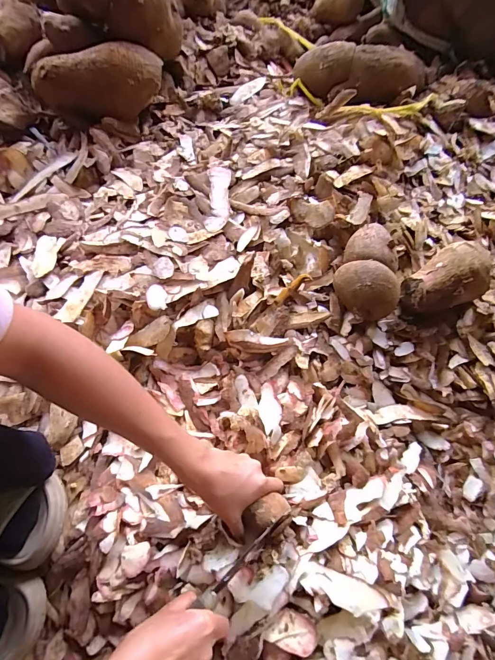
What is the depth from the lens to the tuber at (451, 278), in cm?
50.7
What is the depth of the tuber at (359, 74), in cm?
74.0
